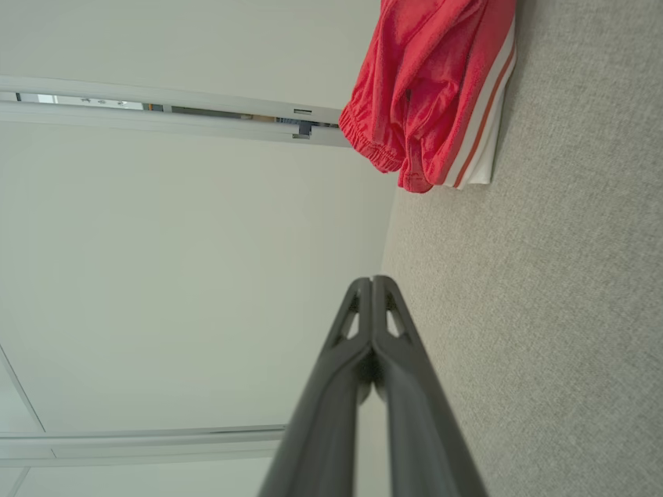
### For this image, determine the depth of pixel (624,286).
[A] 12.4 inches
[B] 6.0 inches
B

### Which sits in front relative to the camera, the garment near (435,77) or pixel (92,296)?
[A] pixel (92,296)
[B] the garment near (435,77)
B

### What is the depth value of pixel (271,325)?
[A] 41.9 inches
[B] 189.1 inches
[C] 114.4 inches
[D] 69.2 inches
A

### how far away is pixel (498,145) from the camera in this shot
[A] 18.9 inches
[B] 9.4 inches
B

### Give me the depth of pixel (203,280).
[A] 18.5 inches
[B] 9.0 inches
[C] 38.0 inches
C

